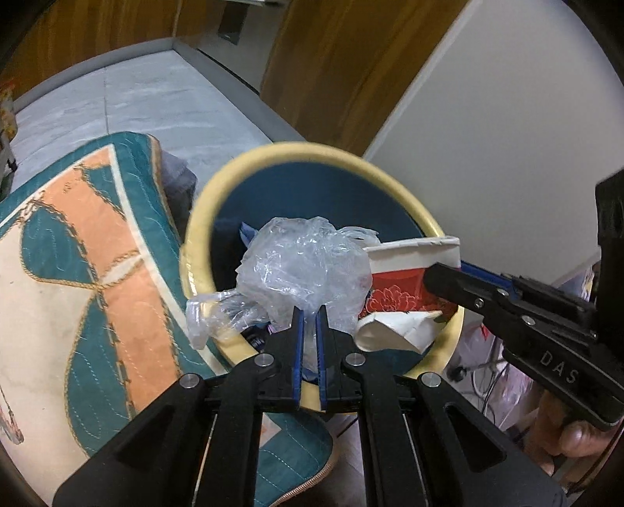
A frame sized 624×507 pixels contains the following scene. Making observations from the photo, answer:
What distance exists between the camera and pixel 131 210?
16.6 centimetres

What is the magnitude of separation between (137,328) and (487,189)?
360 mm

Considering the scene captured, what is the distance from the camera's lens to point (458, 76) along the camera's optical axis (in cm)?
16.8

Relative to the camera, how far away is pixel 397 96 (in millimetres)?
326

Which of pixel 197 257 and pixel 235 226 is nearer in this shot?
pixel 197 257

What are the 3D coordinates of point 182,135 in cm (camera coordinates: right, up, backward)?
(-36.0, 33.9, -54.6)

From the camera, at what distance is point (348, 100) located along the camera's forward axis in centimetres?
40.0

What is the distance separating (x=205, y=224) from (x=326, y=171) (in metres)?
0.160

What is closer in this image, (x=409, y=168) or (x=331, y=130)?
(x=409, y=168)

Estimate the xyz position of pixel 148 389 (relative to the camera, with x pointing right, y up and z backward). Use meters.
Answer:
(-0.108, -0.090, -0.114)

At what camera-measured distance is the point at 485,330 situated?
474mm

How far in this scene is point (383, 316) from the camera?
0.448 feet

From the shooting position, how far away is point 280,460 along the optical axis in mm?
120

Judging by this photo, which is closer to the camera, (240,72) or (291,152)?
(291,152)

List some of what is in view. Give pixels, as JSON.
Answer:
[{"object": "clear bag", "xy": [304, 269]}]

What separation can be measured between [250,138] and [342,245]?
624 mm

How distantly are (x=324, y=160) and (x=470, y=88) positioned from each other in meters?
0.195

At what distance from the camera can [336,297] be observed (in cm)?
12.9
